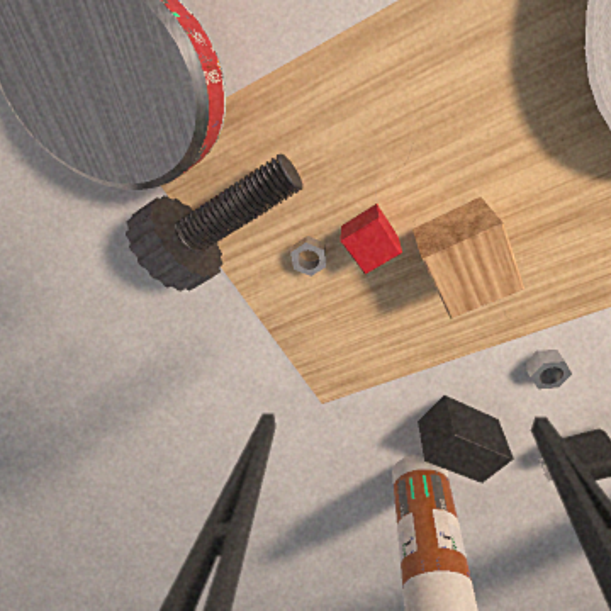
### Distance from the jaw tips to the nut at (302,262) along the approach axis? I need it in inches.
Approximately 5.9 in

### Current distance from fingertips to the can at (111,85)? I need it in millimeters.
Approximately 173 mm

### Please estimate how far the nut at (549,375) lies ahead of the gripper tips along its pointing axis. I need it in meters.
Approximately 0.160 m

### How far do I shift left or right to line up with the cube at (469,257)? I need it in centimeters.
Right: 4.3 cm

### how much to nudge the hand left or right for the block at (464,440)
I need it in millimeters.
Right: 63 mm

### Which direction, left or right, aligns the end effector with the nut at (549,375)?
Right

